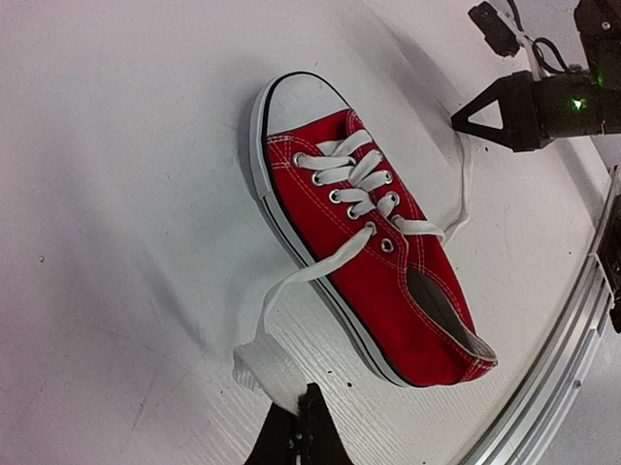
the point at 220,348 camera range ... 19.8 cm.
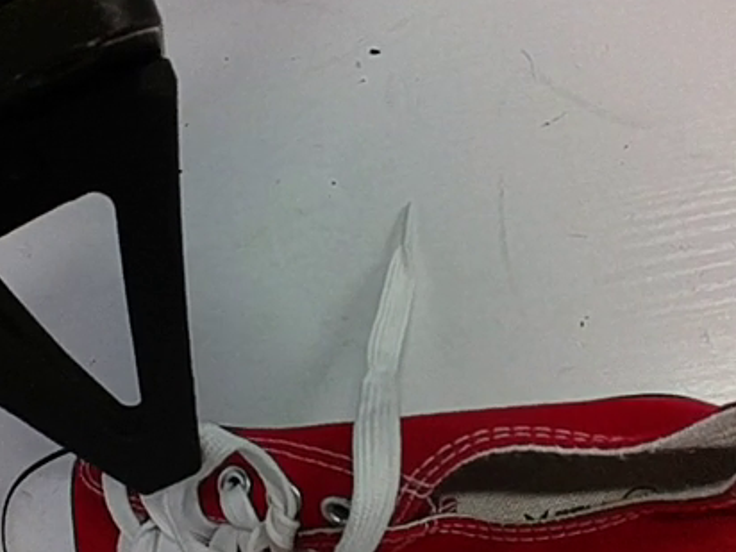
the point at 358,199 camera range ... 23.1 cm.
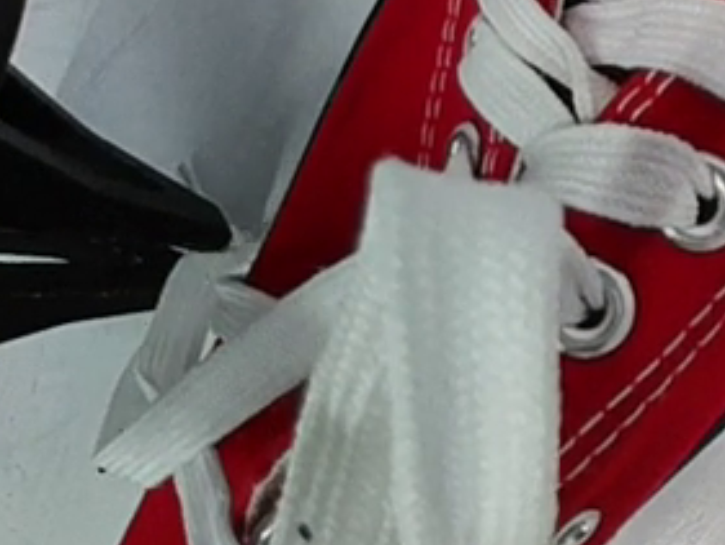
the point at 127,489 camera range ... 20.2 cm.
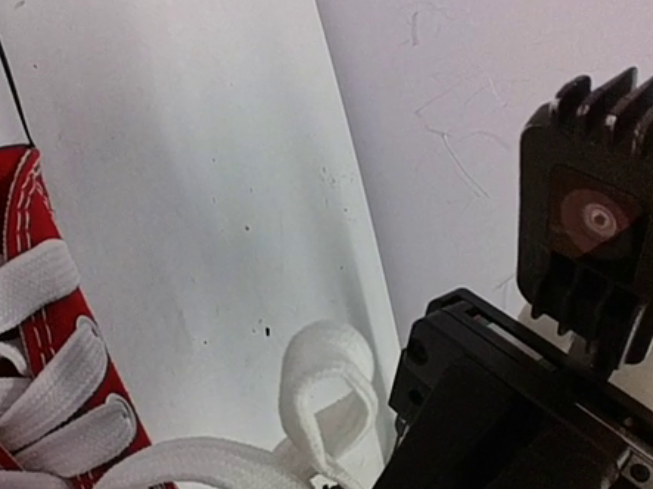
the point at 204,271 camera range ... 22.8 cm.
